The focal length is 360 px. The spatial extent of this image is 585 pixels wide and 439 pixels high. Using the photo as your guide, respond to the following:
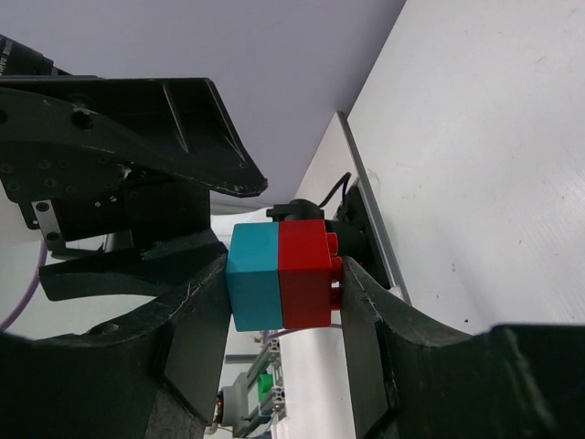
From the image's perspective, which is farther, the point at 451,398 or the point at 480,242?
the point at 480,242

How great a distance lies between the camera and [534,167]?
311 millimetres

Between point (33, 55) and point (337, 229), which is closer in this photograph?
point (33, 55)

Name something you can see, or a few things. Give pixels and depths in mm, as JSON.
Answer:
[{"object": "teal brick", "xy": [254, 276], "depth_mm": 127}, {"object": "red brick", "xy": [307, 273], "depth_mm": 127}]

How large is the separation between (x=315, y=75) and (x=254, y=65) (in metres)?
0.113

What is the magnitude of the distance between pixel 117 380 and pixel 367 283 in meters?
0.073

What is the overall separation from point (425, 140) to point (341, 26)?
0.278 meters

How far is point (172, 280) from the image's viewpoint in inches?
7.58

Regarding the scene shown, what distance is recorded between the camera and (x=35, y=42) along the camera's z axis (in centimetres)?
56.4

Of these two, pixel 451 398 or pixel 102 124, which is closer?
pixel 451 398

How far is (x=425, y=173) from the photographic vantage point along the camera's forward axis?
1.479 ft

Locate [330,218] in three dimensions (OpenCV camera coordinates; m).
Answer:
(0.060, 0.001, 0.700)

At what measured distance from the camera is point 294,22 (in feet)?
1.927

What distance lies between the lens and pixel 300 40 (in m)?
0.611

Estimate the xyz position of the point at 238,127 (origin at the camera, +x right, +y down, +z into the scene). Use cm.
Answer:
(-12.5, -18.3, 73.1)

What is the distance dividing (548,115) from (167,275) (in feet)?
1.074

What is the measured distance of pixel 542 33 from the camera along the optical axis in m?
0.319

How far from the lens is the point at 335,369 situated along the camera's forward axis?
24.47 inches
